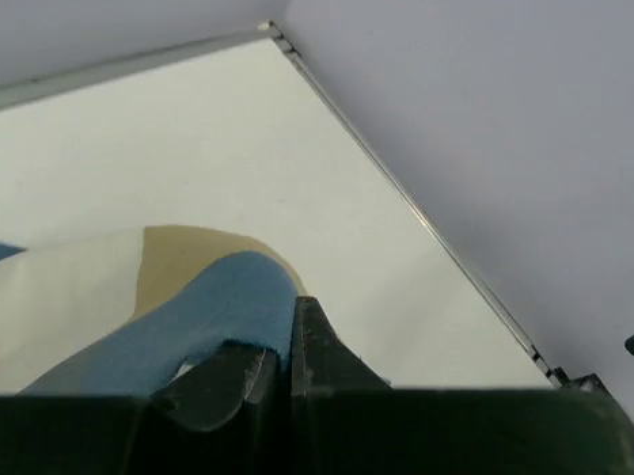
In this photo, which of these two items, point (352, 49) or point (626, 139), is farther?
point (352, 49)

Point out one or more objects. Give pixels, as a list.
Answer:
- cloth [88,312]

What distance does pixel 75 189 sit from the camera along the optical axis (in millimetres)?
568

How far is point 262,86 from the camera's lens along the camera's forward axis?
768 mm

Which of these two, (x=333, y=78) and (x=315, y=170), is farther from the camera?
(x=333, y=78)

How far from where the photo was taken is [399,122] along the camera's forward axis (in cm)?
80.2

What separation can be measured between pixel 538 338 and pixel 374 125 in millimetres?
413

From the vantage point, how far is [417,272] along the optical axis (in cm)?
72.9

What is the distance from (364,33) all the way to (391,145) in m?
0.171

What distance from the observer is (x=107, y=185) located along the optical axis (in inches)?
23.11

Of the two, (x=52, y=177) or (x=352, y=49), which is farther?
(x=352, y=49)

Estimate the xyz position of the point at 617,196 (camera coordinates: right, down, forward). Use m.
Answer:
(0.363, -0.050, 0.640)

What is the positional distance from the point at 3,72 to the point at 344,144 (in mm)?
441

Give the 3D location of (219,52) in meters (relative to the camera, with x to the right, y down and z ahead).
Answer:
(-0.141, -0.266, 0.763)

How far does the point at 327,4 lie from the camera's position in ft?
2.617

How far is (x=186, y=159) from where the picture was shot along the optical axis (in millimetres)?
650

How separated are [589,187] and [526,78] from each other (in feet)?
0.517

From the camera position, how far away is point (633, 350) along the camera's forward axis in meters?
0.340
